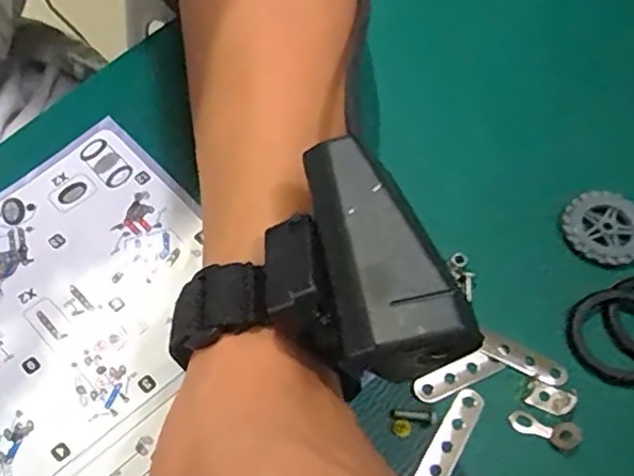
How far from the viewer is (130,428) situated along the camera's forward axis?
0.219 m

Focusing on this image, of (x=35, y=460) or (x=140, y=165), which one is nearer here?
(x=35, y=460)

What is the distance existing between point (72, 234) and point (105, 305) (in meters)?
0.038

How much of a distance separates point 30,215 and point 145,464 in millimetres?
122

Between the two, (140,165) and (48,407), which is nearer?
(48,407)

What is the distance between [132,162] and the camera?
10.97 inches

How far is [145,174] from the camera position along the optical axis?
0.905 feet

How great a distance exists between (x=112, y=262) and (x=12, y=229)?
48 millimetres

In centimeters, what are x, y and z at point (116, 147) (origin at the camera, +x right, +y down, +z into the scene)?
(-9.3, -4.2, 28.1)

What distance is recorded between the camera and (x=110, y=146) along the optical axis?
28.1 centimetres

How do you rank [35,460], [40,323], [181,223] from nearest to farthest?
[35,460] < [40,323] < [181,223]

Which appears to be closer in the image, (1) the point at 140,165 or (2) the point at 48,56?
(1) the point at 140,165

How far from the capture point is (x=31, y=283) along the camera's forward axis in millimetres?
243

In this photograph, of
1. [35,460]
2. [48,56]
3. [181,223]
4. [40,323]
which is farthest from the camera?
[48,56]

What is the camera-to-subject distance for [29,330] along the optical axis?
23.1cm

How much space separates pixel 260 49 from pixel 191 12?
0.059 meters

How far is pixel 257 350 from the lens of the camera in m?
0.184

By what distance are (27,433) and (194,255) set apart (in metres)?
0.098

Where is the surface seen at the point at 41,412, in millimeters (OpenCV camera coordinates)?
(-103, 65, 213)

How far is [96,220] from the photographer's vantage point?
263 mm

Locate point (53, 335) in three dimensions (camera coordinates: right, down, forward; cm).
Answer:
(-10.5, 3.8, 23.2)

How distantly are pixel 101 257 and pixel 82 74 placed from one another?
25.4 centimetres

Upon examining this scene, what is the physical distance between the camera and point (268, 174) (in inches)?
8.55
